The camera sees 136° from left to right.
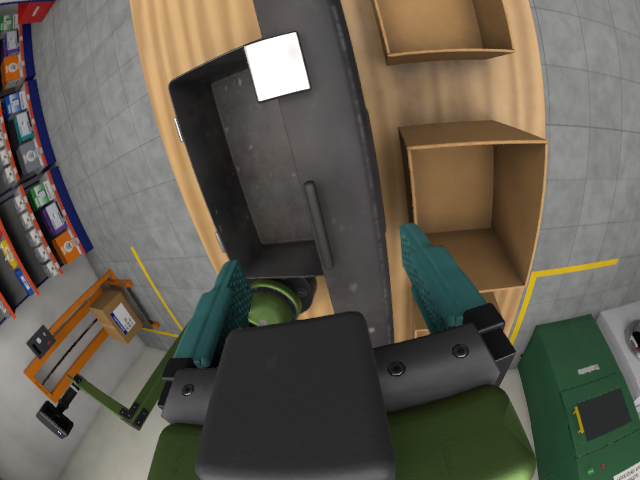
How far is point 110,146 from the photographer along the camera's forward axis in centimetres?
152.5

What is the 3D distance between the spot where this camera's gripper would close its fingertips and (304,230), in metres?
0.425

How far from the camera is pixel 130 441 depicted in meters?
1.790

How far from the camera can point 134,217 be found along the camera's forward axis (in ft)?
5.985

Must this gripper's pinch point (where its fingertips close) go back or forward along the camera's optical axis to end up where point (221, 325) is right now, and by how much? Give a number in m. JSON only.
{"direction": "back", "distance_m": 0.048}

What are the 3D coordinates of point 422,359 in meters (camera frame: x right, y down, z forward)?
(0.026, 0.031, 0.062)

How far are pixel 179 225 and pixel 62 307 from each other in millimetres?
2132

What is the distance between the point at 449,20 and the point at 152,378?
0.899 m

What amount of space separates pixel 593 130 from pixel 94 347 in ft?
15.432

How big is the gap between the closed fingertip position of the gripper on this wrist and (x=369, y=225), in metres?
0.056

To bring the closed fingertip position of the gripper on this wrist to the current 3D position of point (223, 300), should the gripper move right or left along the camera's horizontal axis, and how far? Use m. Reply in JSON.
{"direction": "left", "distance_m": 0.047}

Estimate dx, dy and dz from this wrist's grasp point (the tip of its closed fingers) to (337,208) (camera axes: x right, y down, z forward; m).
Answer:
(0.011, -0.035, 0.029)

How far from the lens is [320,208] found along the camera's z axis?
18.1cm

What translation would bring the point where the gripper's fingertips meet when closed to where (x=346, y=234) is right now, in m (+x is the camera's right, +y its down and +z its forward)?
(0.018, -0.017, 0.039)

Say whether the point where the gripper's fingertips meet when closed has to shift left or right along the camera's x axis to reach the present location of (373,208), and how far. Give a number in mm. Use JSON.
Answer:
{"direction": "right", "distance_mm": 37}

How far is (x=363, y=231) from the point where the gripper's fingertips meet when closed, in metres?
0.053

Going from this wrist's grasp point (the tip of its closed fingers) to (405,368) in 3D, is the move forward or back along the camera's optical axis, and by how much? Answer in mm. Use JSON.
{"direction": "back", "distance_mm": 97}

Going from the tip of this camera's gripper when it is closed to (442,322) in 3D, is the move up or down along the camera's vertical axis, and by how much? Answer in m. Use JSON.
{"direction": "down", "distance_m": 0.019}

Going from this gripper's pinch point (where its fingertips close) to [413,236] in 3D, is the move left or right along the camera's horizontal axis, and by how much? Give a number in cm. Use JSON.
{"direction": "right", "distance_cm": 4.7}

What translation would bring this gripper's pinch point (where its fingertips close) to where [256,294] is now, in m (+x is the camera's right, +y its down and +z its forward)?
(-0.136, 0.102, 0.397)
